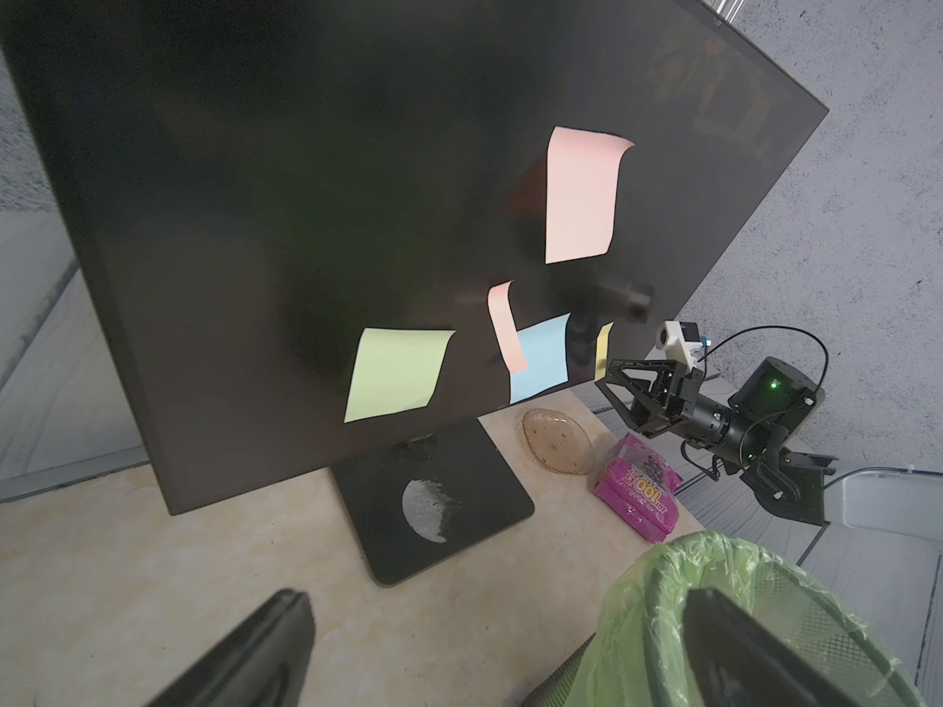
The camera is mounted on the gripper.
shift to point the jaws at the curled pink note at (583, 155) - right by 7.0 centimeters and up by 8.6 centimeters
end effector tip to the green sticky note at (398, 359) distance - 22.0 centimeters
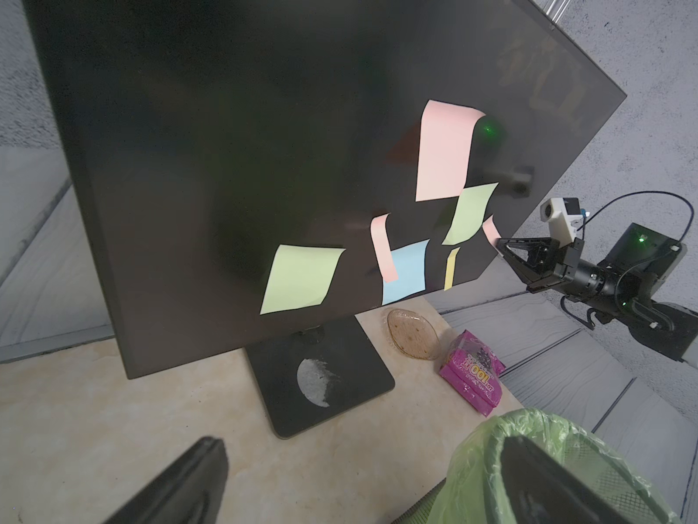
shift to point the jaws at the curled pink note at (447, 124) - right by 8.7 centimeters and up by 7.9 centimeters
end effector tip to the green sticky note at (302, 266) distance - 21.1 centimeters
